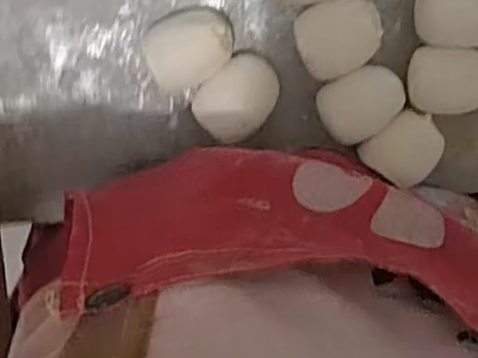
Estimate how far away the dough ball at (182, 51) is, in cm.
46.8
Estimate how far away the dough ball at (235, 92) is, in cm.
47.9
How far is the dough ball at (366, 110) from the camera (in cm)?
48.8
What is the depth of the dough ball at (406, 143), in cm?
49.8
